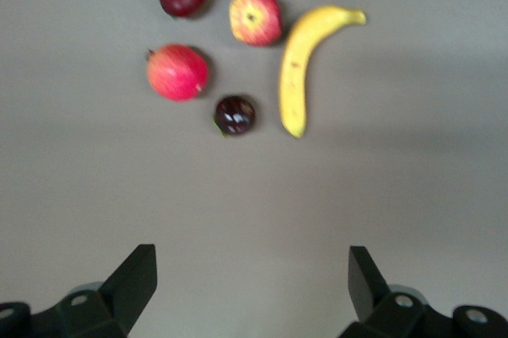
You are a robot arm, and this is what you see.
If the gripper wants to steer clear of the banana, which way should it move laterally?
left
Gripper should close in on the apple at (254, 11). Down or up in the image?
up
